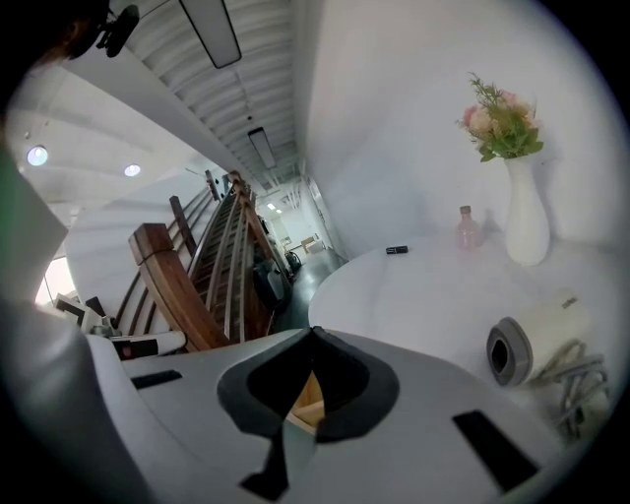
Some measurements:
Question: I'm wondering how far the spot at (x=259, y=321) is from the spot at (x=290, y=181).
(a) 3.76m (b) 5.40m
Answer: (a) 3.76m

Question: I'm wondering how far the spot at (x=338, y=249) is from the spot at (x=308, y=182).
(a) 1.58m (b) 2.48m
Answer: (a) 1.58m

Question: I'm wondering how far the spot at (x=179, y=296) is from the spot at (x=236, y=169).
(a) 1.74m (b) 2.50m (c) 5.20m (d) 3.61m
Answer: (b) 2.50m

Question: Tell me how much more distant the spot at (x=259, y=321) is than the spot at (x=424, y=197).
(a) 0.88m (b) 1.43m (c) 0.33m (d) 0.54m
Answer: (a) 0.88m

Question: what is distance of the spot at (x=338, y=249) to the camera
(a) 3.10m (b) 5.39m (c) 9.36m
Answer: (a) 3.10m

Question: Guess how far the spot at (x=179, y=296) is from the lens.
(a) 0.25m (b) 0.52m
Answer: (b) 0.52m

Question: How far back from the lens is the spot at (x=290, y=181)?
(a) 3.93m (b) 7.57m
Answer: (a) 3.93m

